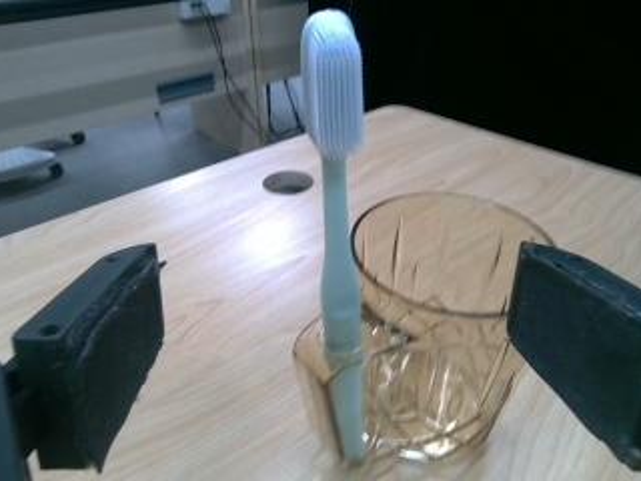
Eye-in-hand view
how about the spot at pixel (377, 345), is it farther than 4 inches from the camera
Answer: Yes.
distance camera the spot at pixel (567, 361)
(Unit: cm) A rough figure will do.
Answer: Approximately 8 centimetres.
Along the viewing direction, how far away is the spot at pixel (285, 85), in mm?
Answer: Approximately 1756 millimetres.
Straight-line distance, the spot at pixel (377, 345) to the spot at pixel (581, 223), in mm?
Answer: Approximately 286 millimetres.
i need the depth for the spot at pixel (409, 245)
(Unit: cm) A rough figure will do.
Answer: Approximately 21 centimetres.
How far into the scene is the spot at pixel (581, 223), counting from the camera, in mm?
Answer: Approximately 362 millimetres.
